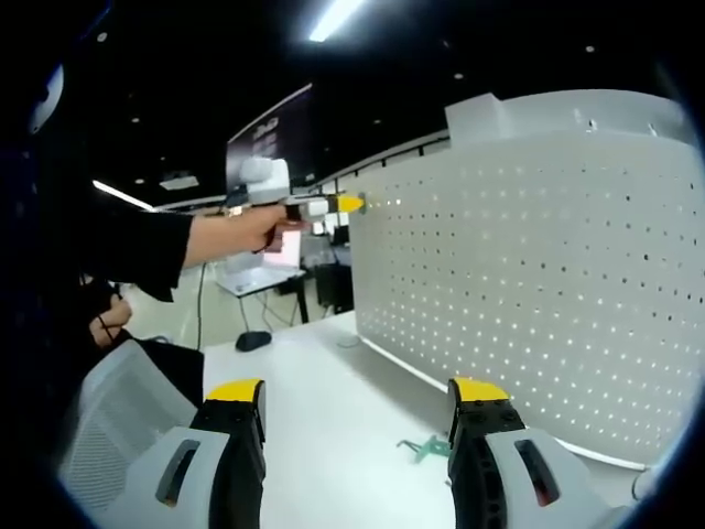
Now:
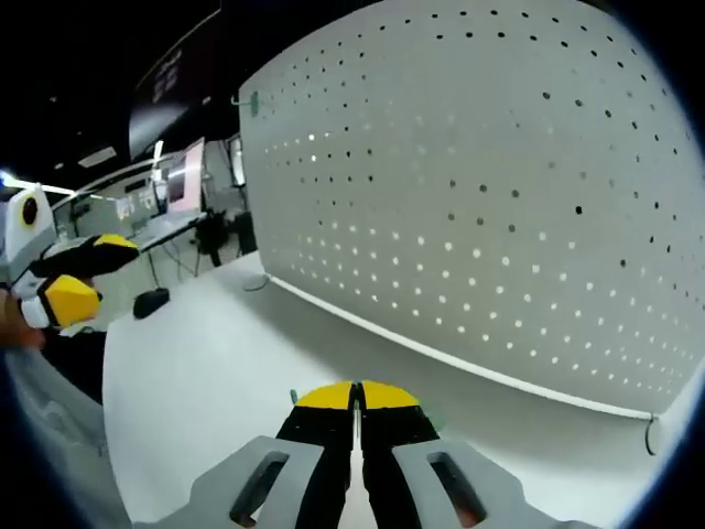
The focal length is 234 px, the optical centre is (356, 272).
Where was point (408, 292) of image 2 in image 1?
[466, 365]
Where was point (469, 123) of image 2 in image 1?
[513, 264]
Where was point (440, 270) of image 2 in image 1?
[487, 353]
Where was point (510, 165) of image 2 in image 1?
[534, 293]
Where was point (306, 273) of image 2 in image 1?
[396, 342]
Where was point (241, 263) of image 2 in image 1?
[335, 322]
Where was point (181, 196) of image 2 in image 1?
[278, 251]
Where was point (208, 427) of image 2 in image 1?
[311, 438]
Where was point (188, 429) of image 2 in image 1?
[293, 438]
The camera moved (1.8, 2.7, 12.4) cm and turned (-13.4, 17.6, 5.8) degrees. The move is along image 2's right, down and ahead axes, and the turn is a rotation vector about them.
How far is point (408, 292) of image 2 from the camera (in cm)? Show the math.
Match in image 1: (466, 365)
Lens distortion: too large to triangulate
Depth by eye ≈ 22.8 cm
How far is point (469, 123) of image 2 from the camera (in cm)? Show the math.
Match in image 1: (513, 264)
Lens distortion: too large to triangulate
Depth by eye ≈ 12.9 cm
